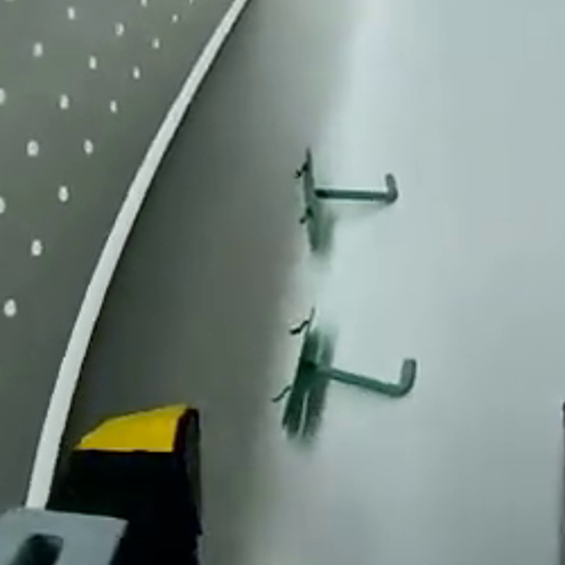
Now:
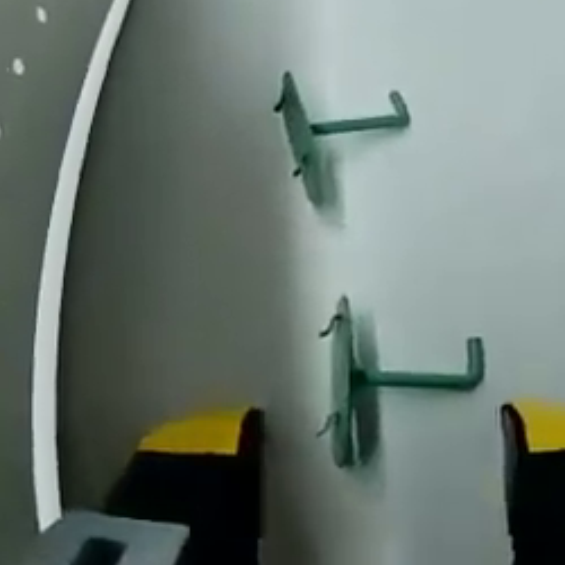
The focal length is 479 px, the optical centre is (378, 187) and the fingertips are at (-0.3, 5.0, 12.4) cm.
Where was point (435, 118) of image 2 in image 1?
[419, 197]
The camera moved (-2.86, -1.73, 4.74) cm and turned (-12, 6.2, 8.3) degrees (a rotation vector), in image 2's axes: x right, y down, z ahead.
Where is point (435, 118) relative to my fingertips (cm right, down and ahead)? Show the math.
In image 1: (419, 197)
Lens distortion: small
Corrected for the turn = (419, 197) rotated by (12, -6.2, -8.3) degrees = (361, 94)
Shift in x = 361 − 435 = -74 px
Pixels from centre = 361 − 378 = -17 px
Depth = (focal length × move right − pixels from centre × move ahead) ÷ shift = (479 × (-2.86) − (-17) × 4.74) ÷ (-74) = (-1369.94 − (-80.58)) ÷ (-74) = -1289.36 ÷ (-74) = 17.4 cm
Right of the camera = (x − centre x) × depth ÷ focal length = (435 − 378) × 17.4 ÷ 479 = 2.1 cm
Down from the camera = (y − centre y) × depth ÷ focal length = (118 − 187) × 17.4 ÷ 479 = -2.5 cm
From the fingertips = (right, down, depth) − fingertips = (2.1, -2.5, 17.4) − (-0.3, 5.0, 12.4) = (2.4, -7.5, 5.0) cm
Between the fingers? no
